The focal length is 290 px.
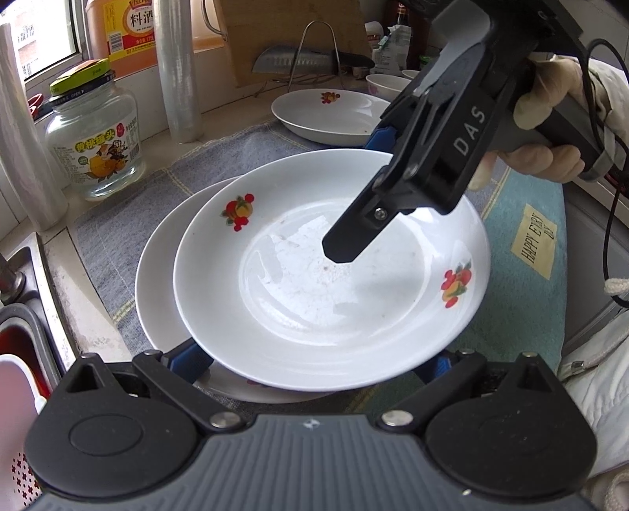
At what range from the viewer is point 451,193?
84 mm

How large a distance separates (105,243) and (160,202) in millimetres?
69

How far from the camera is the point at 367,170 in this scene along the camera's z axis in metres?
0.201

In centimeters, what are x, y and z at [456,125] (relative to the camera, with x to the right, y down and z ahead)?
(4.7, -4.4, 7.8)

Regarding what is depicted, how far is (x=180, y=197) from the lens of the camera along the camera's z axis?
26.3 cm

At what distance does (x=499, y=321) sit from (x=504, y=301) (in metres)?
0.022

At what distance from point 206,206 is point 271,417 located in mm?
150

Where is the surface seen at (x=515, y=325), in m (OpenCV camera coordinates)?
(0.159, 0.048, 0.183)

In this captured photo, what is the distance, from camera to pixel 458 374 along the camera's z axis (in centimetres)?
7.9

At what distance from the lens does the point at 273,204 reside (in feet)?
0.670

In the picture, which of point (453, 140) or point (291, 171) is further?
point (291, 171)

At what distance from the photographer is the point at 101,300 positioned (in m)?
0.184

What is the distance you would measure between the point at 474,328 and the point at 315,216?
0.140 m

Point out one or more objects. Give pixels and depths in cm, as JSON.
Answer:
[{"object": "cleaver", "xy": [295, 61], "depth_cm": 37.9}]

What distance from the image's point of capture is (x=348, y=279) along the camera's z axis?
0.554 ft

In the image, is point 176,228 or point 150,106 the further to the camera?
point 150,106

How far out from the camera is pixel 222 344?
12.0 cm

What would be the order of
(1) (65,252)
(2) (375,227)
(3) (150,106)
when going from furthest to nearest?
(3) (150,106)
(1) (65,252)
(2) (375,227)
